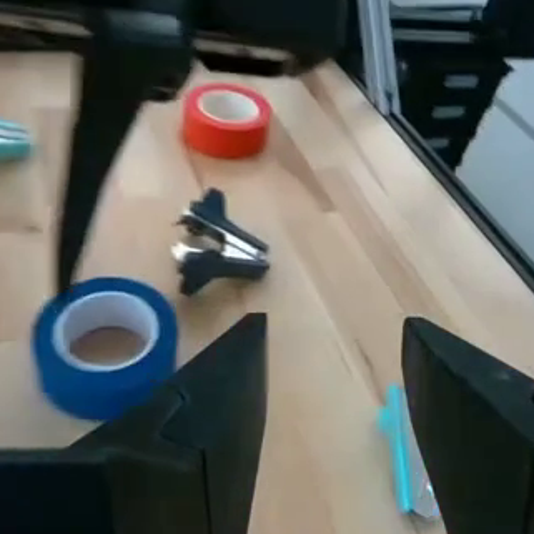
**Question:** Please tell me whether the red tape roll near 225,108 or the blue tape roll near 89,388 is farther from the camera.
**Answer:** It's the red tape roll.

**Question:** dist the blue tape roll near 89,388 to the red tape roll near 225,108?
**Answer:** Roughly 0.239 m.

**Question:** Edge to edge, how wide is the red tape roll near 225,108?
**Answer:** About 0.058 m, judging by the image.

